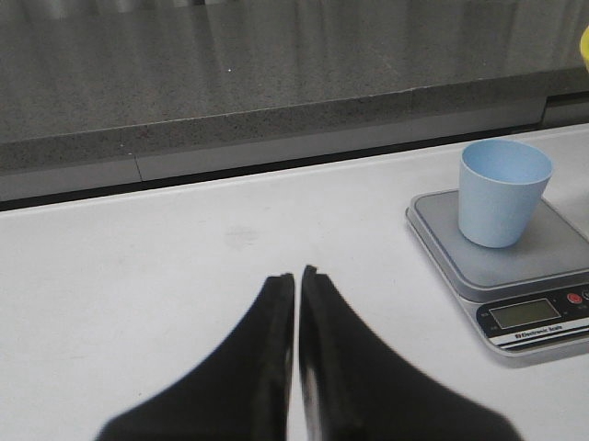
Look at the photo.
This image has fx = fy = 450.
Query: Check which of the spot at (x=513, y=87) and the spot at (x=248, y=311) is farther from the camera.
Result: spot at (x=513, y=87)
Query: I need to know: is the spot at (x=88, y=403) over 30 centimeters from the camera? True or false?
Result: true
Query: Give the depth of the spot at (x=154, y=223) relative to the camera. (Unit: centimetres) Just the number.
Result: 54.8
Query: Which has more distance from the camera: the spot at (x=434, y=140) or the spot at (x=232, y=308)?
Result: spot at (x=434, y=140)
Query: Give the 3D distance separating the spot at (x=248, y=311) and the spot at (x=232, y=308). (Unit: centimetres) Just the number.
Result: 35.4
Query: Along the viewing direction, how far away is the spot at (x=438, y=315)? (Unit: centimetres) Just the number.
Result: 41.4
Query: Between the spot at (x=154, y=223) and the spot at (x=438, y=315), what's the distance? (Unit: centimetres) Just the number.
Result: 33.9
